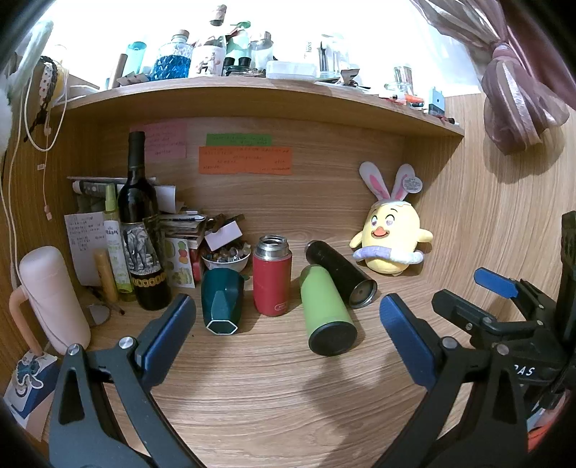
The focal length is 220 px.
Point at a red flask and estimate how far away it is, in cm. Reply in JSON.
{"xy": [272, 277], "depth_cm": 32.7}
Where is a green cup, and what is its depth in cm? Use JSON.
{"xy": [326, 313], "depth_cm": 27.6}
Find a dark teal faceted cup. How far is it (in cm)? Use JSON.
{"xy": [220, 301], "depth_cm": 30.0}
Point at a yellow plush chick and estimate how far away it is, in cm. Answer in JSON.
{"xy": [391, 245], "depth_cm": 45.1}
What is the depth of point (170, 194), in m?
0.343
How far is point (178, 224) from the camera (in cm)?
36.3
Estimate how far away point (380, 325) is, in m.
0.333
